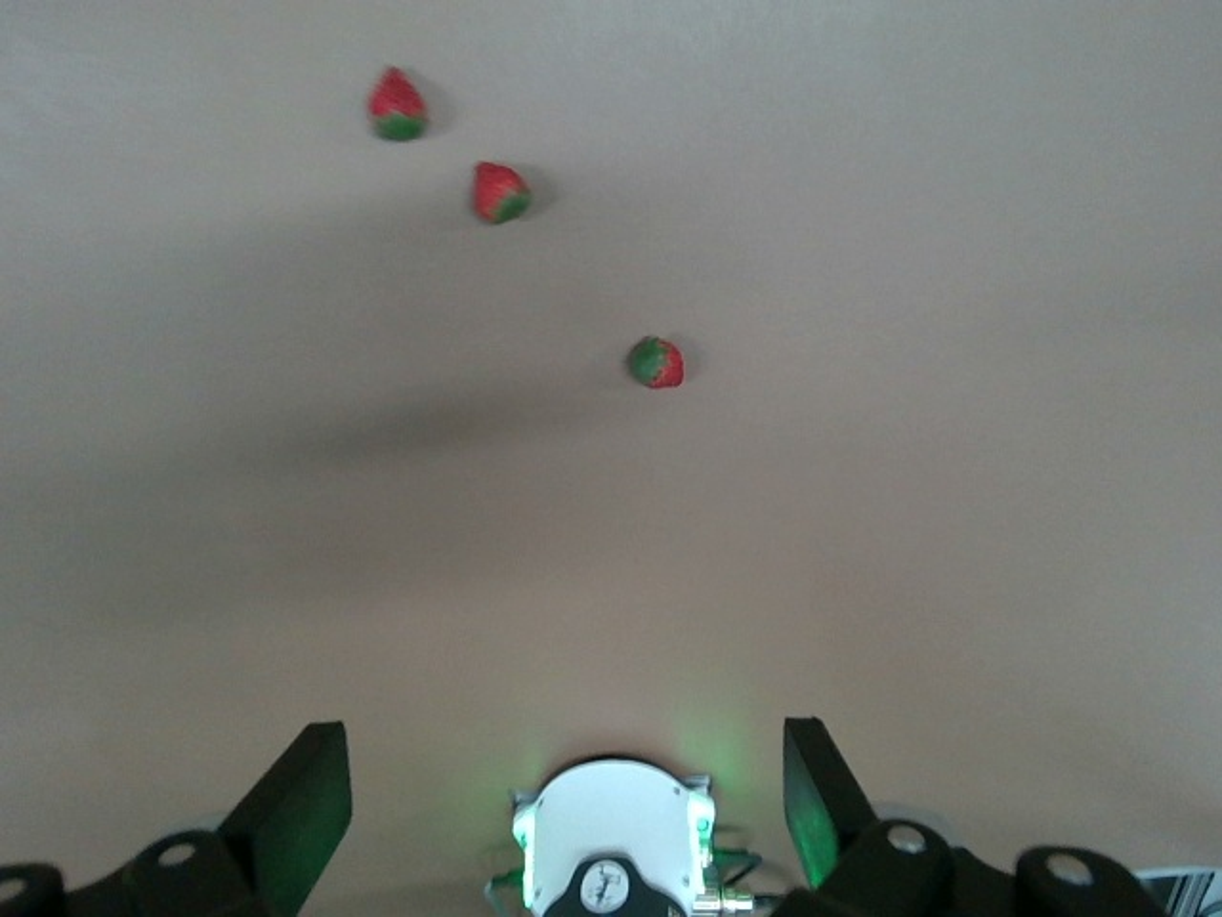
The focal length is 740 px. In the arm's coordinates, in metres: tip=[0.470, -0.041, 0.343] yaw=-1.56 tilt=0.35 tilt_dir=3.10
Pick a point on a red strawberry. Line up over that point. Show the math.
Red strawberry: pixel (396, 106)
Going straight down, the gripper lands at: (601, 307)
Gap right in the image ≈ -0.112 m
Gap up in the image ≈ 0.122 m
Image right, in the arm's axes = (cos(yaw), sin(yaw)) = (cos(-1.56), sin(-1.56)) = (0.011, -1.000)
Image up, in the arm's axes = (-sin(yaw), cos(yaw)) = (1.000, 0.011)
Move = gap right × image right + gap up × image up = -0.112 × (0.011, -1.000) + 0.122 × (1.000, 0.011) = (0.121, 0.113) m
Target = tip + move = (0.470, -0.041) + (0.121, 0.113) = (0.591, 0.072) m
Distance to move = √(0.121² + 0.113²) = 0.166 m
Lined up before moving (within 0.02 m)? 0.166 ≥ 0.02, so no
